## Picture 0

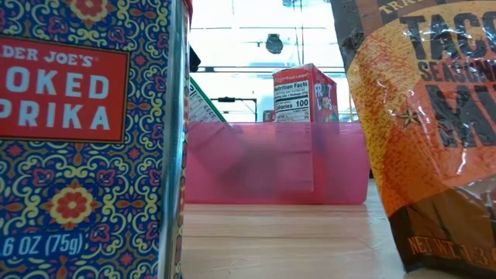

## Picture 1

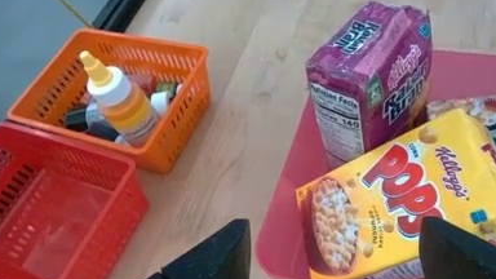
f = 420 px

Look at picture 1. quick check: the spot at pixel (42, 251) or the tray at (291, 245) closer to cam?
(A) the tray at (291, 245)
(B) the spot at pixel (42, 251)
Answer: A
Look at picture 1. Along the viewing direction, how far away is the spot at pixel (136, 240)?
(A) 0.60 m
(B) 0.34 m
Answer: B
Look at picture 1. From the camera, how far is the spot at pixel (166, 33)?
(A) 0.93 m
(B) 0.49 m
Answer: B
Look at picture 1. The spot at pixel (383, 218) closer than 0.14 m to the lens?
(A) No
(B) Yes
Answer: A
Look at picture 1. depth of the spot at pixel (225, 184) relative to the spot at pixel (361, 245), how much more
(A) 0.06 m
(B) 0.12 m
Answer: B
